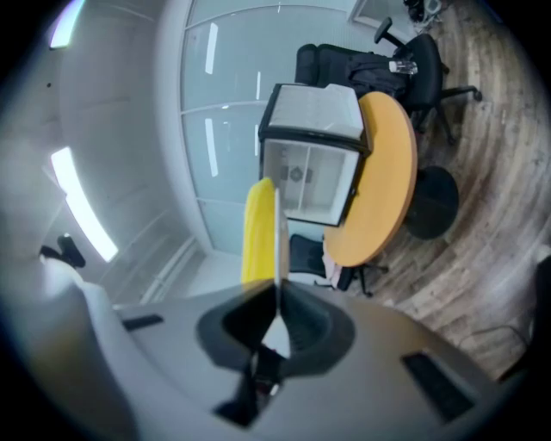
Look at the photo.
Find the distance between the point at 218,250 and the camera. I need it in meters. Maybe 2.27 m.
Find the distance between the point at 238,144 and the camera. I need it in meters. Maybe 1.14 m.
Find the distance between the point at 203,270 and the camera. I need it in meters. Maybe 2.14 m.
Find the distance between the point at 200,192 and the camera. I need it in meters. Maybe 1.56 m.
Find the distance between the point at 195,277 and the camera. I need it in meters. Maybe 2.01 m.
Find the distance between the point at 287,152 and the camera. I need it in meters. Maybe 0.69 m.
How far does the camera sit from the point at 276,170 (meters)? Its depth is about 0.76 m.
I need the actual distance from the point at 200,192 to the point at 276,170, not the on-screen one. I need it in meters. About 1.30 m, straight-line.
